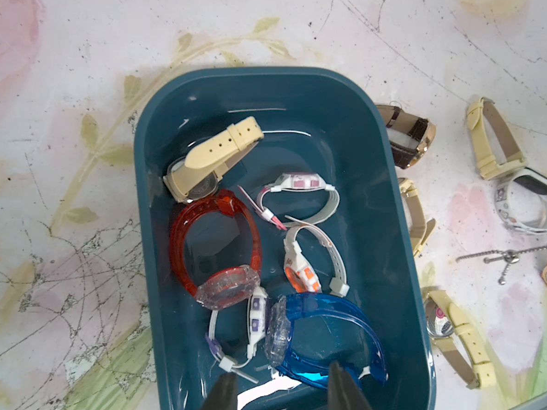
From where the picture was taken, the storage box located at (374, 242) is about 0.237 meters away.
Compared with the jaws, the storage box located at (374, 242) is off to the right.
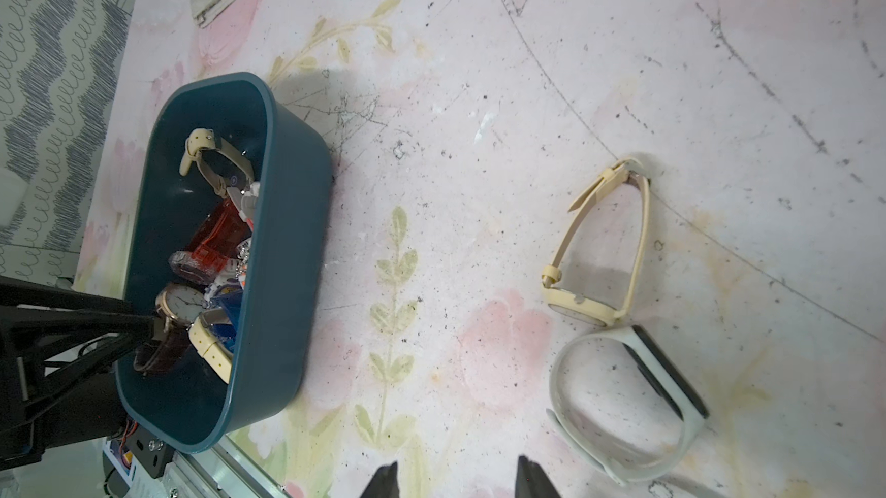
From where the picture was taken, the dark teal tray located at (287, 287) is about 0.240 meters away.
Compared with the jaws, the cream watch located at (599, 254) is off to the right.
